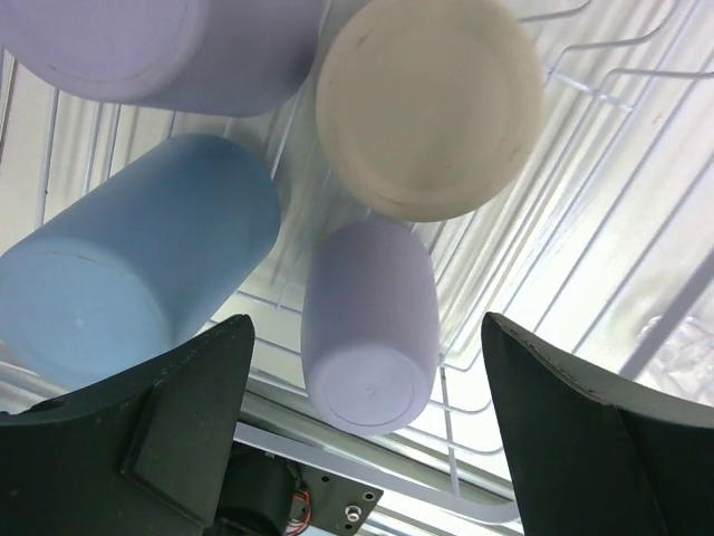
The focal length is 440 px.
How wide does the hand have to open to take the lavender tumbler at <370, 312>? Round it.
7 cm
the lavender tumbler at <370, 312> vs the dish rack, which is further away
the dish rack
Give me the range from the camera to the cup at <125, 274>. Round it.
14 cm
How far do you reckon the cup at <125, 274> is from the dish rack at <594, 250>? Round it.
27 cm
